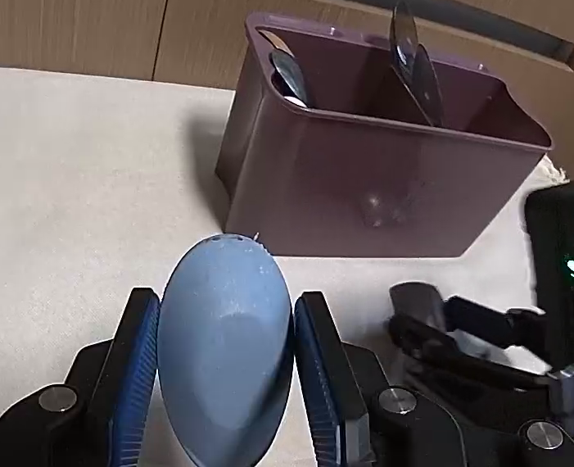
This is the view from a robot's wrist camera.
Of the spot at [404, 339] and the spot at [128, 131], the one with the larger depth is the spot at [128, 131].
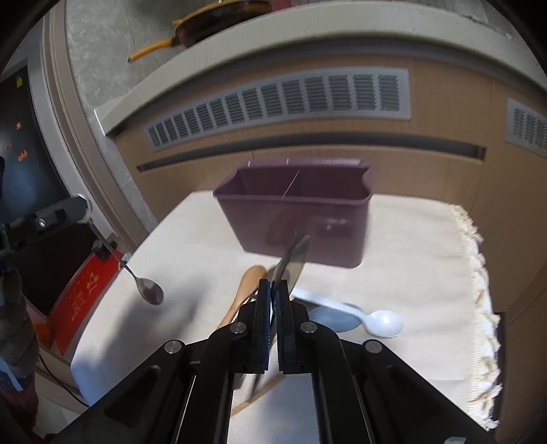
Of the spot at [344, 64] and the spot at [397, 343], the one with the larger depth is the spot at [344, 64].
